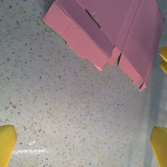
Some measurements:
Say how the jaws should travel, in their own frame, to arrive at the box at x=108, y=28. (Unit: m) Right by 0.045 metres / up by 0.051 metres / forward by 0.193 metres.
